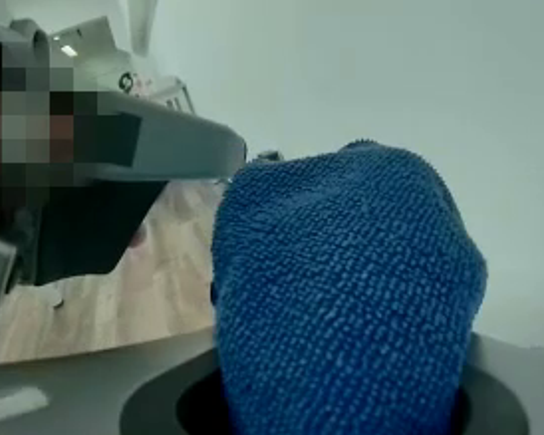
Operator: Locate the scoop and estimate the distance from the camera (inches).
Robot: no scoop visible
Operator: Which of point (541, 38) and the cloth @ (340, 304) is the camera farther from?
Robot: point (541, 38)
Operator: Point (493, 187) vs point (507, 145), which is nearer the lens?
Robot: point (507, 145)
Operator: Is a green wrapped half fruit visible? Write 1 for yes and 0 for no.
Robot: 0
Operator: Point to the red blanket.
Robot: no red blanket in this image
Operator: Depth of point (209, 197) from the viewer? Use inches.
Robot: 74.9 inches
